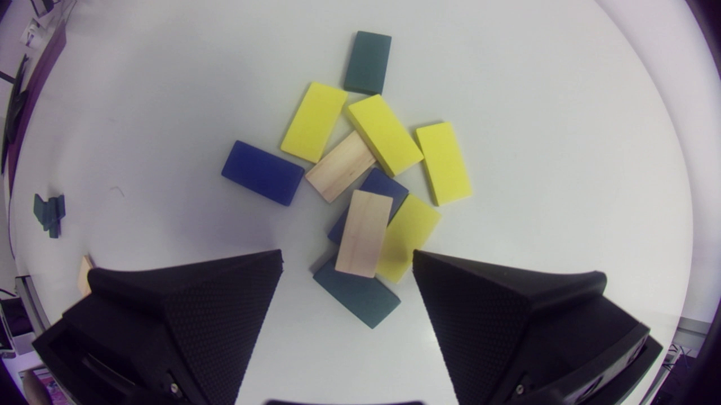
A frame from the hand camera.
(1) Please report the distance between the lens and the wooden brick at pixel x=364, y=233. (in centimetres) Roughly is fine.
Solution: Roughly 12 cm.
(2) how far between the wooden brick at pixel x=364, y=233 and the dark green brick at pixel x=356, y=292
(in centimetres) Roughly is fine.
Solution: The distance is about 3 cm.
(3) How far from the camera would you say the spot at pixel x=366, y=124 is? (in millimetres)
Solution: Somewhere near 123 mm.
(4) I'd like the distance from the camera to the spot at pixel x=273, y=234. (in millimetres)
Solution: That's 128 mm.
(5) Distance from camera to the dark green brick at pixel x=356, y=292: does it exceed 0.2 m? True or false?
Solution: false
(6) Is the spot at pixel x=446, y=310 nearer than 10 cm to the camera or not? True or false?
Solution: true
